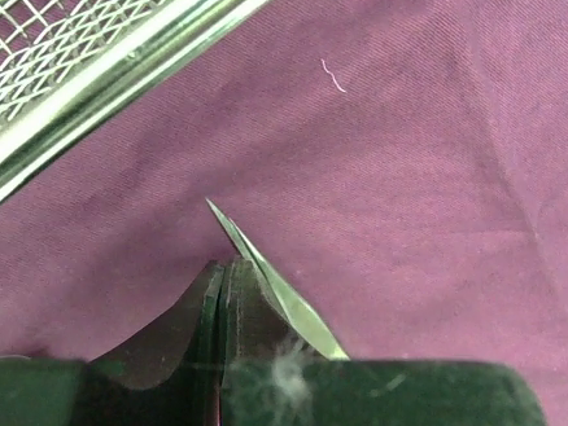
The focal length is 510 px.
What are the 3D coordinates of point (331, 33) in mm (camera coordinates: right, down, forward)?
(12, -47, 133)

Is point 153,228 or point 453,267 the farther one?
point 453,267

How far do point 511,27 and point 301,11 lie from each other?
6.7 cm

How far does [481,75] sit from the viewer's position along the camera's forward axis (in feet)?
0.51

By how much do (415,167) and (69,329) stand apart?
11.7 centimetres

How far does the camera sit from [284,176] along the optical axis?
0.15 metres

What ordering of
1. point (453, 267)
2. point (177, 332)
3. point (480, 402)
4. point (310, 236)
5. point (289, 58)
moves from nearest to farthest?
point (480, 402) < point (177, 332) < point (289, 58) < point (310, 236) < point (453, 267)

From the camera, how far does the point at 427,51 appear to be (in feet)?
0.48

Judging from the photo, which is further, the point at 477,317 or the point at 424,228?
the point at 477,317

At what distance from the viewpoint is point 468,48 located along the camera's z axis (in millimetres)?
150

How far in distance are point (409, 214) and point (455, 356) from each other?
78 mm

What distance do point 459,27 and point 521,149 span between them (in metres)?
0.05

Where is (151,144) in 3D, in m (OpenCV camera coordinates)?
(-0.035, -0.018, 0.130)

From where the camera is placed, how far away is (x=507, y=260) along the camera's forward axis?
0.20 meters

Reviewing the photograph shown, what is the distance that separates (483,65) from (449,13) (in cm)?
2.1

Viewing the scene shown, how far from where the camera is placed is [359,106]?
0.480ft

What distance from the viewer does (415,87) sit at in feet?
0.49

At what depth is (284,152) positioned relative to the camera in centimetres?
14.5

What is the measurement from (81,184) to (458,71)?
11.2 centimetres

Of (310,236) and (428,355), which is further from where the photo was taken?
(428,355)

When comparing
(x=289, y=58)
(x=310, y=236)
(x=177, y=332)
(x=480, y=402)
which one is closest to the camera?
(x=480, y=402)

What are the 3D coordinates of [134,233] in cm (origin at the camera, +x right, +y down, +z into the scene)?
(-4.2, 0.6, 14.0)

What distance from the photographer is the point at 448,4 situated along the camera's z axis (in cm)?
14.1
